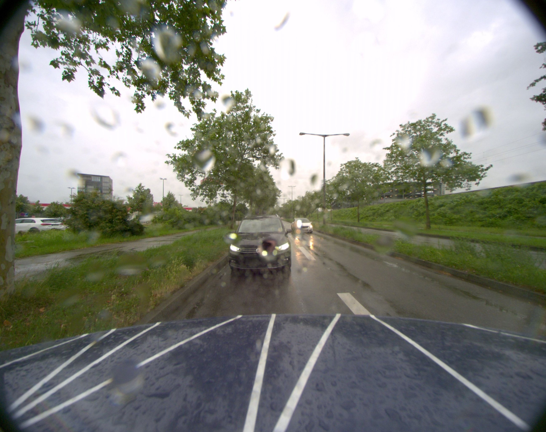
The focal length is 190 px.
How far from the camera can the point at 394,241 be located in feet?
30.2

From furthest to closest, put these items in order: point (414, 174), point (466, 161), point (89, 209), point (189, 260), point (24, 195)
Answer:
point (24, 195) > point (414, 174) > point (466, 161) > point (89, 209) > point (189, 260)

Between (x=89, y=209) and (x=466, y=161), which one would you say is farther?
(x=466, y=161)

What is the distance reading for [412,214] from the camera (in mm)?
38900

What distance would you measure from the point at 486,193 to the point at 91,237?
46.7 meters

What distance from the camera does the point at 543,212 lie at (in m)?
19.8

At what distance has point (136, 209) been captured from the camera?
27.1 m

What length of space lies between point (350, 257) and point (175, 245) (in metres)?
9.04

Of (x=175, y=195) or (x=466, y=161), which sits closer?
(x=466, y=161)

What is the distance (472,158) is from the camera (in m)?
14.2

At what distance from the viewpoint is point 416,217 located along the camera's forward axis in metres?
35.5

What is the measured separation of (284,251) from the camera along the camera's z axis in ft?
17.2

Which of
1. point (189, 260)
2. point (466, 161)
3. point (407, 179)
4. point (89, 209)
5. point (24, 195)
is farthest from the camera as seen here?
point (24, 195)

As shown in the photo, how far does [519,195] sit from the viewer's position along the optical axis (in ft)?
76.6

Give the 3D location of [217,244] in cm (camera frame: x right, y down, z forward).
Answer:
(-310, 143, 1045)

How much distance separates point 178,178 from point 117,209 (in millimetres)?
4865

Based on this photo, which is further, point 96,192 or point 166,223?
point 166,223

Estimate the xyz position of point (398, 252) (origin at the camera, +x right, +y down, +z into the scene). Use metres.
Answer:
(4.52, 1.25, 6.98)

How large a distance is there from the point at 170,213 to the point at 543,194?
4229cm

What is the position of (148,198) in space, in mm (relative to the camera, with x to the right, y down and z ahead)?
(-17872, -2756, 27209)

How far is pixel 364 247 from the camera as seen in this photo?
30.2 ft

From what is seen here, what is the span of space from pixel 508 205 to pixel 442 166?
1213 cm

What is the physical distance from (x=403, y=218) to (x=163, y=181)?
58801 millimetres
